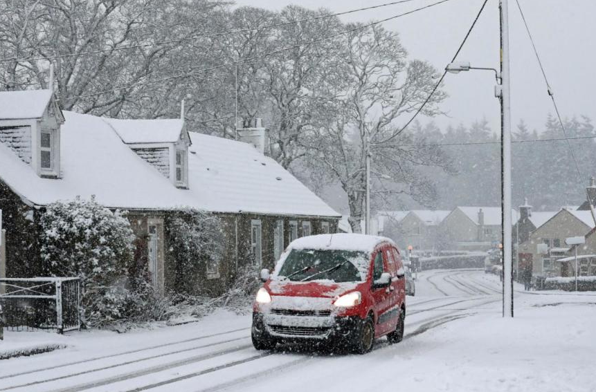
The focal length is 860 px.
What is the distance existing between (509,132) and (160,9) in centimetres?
2403

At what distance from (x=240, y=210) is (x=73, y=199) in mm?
9984

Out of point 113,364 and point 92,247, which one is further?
point 92,247

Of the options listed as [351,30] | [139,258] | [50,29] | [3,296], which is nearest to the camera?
[3,296]

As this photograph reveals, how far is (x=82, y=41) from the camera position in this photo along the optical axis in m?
40.1

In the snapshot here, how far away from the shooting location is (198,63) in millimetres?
44084

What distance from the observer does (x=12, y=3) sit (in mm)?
37044

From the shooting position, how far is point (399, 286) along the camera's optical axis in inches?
663

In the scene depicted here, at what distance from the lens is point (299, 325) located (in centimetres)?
1375

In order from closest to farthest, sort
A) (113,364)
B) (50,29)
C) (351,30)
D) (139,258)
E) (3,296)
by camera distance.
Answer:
(113,364) < (3,296) < (139,258) < (50,29) < (351,30)

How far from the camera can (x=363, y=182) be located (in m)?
52.3

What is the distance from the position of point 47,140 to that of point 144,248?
3955mm

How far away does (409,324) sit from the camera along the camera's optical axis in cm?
2149

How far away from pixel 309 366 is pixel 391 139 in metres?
39.4

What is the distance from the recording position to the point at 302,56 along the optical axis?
49.1 meters

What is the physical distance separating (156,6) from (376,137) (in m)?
17.2

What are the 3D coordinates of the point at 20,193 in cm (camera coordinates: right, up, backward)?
(-636, 5, -1979)

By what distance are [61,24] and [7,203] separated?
67.8ft

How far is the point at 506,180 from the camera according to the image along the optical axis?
21.2 m

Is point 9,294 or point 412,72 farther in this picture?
point 412,72

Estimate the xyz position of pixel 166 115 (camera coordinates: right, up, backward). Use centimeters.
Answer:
(-688, 424, -4520)

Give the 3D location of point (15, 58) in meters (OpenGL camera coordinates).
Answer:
(-11.77, 5.74, -36.05)

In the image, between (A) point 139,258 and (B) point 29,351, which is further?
(A) point 139,258
